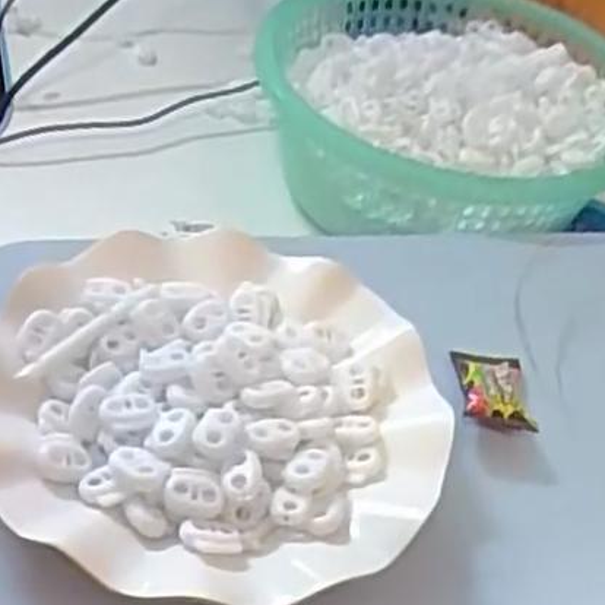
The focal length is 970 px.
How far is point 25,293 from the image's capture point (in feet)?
1.308

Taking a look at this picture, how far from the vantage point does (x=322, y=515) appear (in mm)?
346

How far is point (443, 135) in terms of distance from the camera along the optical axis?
60.5 cm

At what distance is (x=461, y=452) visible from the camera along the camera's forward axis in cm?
40.8

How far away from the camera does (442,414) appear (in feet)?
1.280

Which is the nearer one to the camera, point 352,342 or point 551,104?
point 352,342

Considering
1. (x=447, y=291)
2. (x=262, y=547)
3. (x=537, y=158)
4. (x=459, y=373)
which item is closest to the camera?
(x=262, y=547)

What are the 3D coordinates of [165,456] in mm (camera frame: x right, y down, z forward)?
(-49, 56, 344)

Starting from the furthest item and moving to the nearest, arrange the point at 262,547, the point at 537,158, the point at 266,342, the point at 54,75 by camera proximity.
the point at 54,75, the point at 537,158, the point at 266,342, the point at 262,547

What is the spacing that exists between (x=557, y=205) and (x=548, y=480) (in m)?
0.204

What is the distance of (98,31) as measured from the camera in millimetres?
793

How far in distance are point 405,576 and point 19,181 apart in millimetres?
429

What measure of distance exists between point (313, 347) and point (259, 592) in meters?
0.118

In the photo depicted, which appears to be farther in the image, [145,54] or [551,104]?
[145,54]

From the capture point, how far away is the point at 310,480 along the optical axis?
0.352 m

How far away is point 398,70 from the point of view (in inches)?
25.35

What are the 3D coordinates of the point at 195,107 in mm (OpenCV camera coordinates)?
(-79, -139, 714)

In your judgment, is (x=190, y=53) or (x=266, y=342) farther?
(x=190, y=53)

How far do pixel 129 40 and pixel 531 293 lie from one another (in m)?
0.442

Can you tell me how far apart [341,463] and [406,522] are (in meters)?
0.035

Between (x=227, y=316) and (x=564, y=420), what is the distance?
159 mm

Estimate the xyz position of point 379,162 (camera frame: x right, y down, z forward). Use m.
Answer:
(0.041, -0.076, 0.555)

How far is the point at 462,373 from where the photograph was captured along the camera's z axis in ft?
1.443
